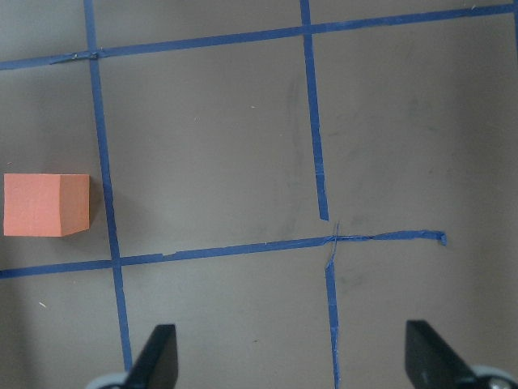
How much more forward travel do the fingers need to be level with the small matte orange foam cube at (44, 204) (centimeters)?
21.2 cm
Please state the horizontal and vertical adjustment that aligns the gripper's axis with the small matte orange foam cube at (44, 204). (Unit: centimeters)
22.8 cm to the left, 2.7 cm up
